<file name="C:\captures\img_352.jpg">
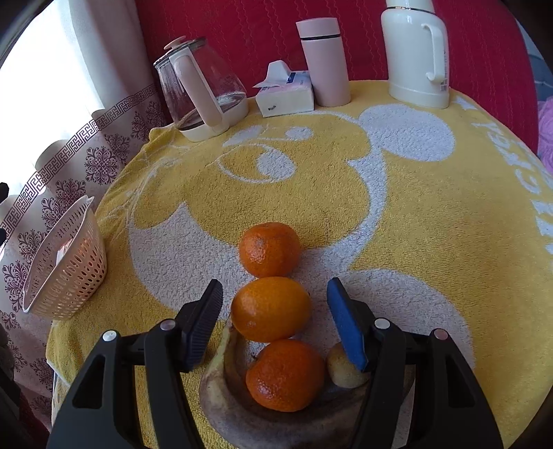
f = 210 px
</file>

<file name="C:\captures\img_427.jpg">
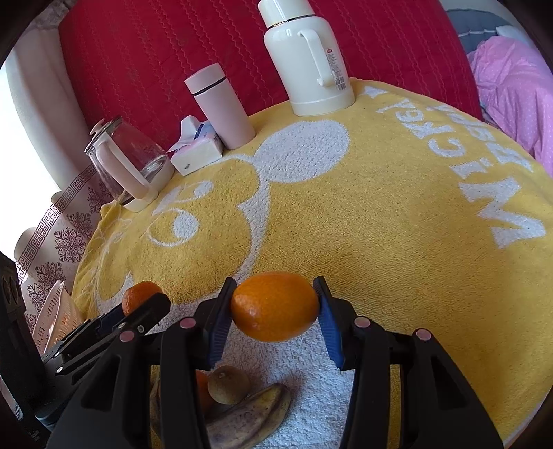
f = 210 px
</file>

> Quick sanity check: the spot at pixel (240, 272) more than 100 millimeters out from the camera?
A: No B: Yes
B
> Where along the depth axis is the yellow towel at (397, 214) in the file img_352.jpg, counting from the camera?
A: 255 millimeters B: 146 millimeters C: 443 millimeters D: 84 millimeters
B
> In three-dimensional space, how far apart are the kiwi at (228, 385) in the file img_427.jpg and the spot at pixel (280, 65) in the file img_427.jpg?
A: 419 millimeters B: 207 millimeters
A
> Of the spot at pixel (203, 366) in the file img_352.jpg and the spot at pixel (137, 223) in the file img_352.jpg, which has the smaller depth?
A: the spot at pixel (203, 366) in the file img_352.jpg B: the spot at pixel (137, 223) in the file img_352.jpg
A
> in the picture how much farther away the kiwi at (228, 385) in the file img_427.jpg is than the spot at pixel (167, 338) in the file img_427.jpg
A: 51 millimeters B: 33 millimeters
B
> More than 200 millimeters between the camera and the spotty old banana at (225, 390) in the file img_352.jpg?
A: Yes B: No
B
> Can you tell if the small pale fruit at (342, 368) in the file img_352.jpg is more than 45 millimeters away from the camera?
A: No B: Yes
B
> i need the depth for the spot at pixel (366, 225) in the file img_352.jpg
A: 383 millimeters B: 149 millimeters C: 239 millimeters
B
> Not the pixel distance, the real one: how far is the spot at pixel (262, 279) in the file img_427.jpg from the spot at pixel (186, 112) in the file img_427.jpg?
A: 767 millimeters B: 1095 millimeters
A
